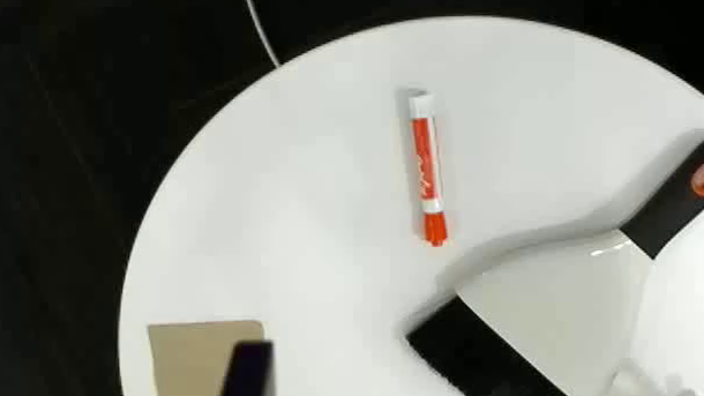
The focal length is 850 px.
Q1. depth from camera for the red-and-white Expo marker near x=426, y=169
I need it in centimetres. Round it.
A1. Close to 67 centimetres.

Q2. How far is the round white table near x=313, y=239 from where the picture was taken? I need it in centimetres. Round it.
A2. 70 centimetres.

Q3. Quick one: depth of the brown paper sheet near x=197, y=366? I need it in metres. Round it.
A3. About 0.74 metres.

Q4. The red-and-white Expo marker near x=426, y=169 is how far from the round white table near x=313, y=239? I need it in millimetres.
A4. Best guess: 112 millimetres.

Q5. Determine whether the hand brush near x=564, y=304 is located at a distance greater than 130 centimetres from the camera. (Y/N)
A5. N

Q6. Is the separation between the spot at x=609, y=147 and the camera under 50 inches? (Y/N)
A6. Y

